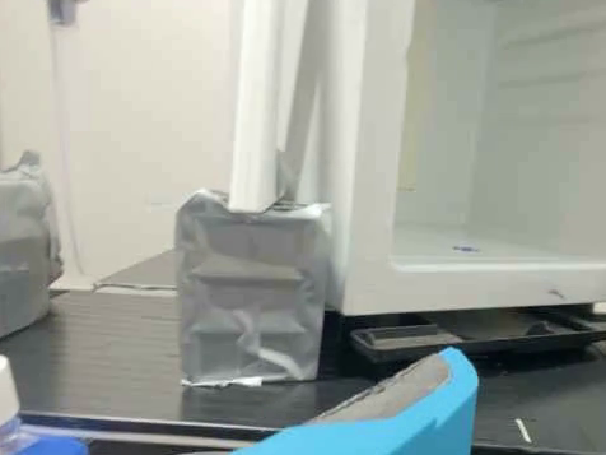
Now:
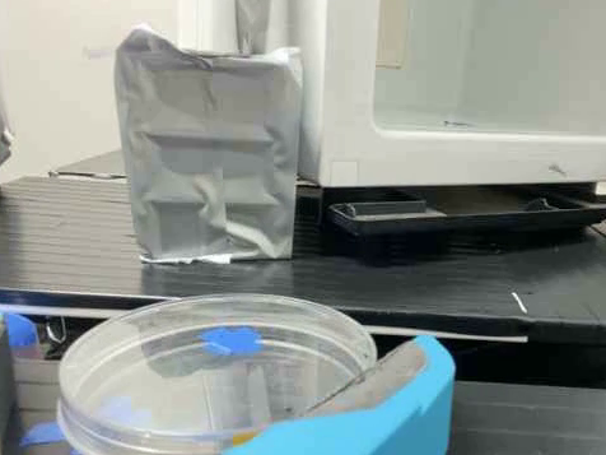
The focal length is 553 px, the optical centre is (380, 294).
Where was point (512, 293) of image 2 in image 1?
[517, 421]
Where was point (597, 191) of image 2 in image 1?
[595, 311]
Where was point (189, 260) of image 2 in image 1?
[224, 383]
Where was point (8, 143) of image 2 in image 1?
[61, 262]
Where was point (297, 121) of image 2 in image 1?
[325, 261]
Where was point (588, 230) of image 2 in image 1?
[588, 348]
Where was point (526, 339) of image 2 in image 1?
out of view
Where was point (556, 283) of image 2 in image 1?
[558, 409]
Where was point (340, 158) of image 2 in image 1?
[362, 290]
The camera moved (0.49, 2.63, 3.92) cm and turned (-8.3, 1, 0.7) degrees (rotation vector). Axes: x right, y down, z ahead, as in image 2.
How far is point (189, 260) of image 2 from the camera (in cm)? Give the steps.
Match in image 1: (224, 383)
Lens distortion: small
Without the rotation = (224, 383) rotated by (8.3, -1, -0.7) degrees = (216, 304)
Disparity in y = 304 - 260 = 44 px
Pixels from centre = 304 - 294 = 10 px
Depth = (focal length · move down - pixels from centre · move ahead) / disparity = (553 · 2.63 - 10 · 3.92) / 44 = (1454.39 - 39.2) / 44 = 1415.19 / 44 = 32.2 cm
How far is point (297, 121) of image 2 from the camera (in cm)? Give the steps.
Match in image 1: (325, 261)
Lens distortion: small
Without the rotation = (325, 261) rotated by (8.3, -1, -0.7) degrees = (313, 180)
Disparity in y = 180 - 121 = 59 px
Pixels from centre = 180 - 294 = -114 px
Depth = (focal length · move down - pixels from centre · move ahead) / disparity = (553 · 2.63 - (-114) · 3.92) / 59 = (1454.39 - (-446.88)) / 59 = 1901.27 / 59 = 32.2 cm
